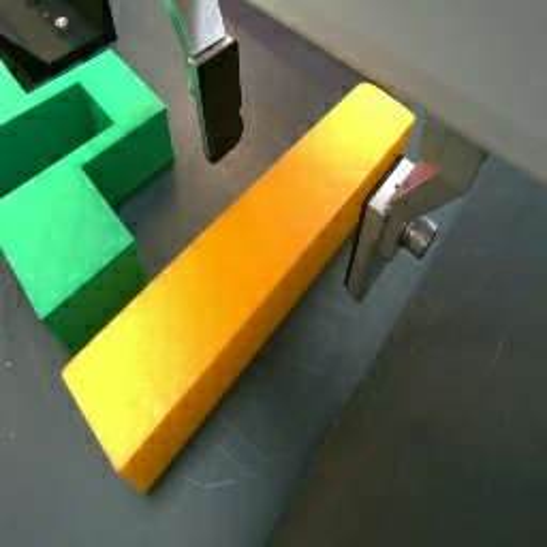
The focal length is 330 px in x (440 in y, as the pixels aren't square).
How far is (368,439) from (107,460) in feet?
0.358

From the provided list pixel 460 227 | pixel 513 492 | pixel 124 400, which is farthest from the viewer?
pixel 460 227

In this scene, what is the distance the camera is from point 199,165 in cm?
21.8

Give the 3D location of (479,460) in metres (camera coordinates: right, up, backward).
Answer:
(0.065, -0.043, -0.100)

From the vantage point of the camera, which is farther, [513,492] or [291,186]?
[291,186]

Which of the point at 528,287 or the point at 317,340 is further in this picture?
the point at 317,340

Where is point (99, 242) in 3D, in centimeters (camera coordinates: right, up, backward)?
(-7.7, 1.1, -15.2)

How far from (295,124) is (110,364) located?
17.6 centimetres

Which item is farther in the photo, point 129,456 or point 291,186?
point 291,186

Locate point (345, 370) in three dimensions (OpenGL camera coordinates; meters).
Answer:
(0.038, -0.036, -0.164)

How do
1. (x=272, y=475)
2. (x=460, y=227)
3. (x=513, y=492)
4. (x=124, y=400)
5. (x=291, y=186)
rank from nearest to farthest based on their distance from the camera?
(x=513, y=492), (x=124, y=400), (x=272, y=475), (x=291, y=186), (x=460, y=227)

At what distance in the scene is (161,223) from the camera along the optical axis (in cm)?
19.6

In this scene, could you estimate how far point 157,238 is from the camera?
0.629 feet

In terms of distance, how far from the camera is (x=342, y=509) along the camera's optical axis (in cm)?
11.6

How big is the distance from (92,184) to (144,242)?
0.036 m

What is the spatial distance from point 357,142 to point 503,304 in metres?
0.091

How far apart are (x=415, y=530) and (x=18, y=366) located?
0.572ft

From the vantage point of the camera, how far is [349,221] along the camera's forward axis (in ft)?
0.585

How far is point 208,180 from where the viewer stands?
21.3 centimetres

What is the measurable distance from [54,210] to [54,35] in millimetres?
171

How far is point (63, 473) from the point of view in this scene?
13.9cm

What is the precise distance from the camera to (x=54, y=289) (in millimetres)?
140

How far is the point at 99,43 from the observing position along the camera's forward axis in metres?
0.265
